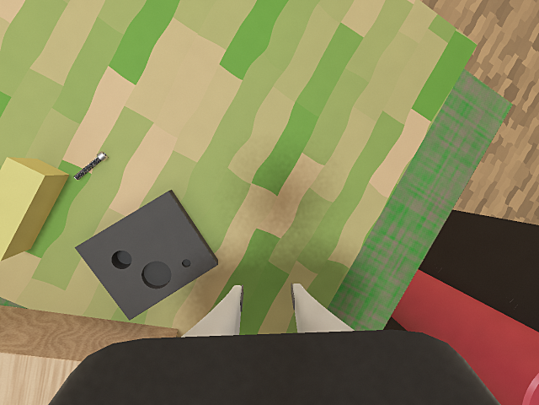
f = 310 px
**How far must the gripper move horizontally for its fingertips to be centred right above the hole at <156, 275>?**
approximately 7 centimeters

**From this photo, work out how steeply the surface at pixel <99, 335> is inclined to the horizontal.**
approximately 90°

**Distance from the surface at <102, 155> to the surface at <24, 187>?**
approximately 5 centimeters

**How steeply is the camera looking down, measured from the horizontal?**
approximately 80°

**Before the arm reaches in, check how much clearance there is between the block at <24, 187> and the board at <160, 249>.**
approximately 3 centimeters

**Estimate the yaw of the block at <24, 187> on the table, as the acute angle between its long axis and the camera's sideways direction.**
approximately 61°

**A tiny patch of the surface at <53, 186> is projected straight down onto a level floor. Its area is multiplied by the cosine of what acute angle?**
approximately 90°

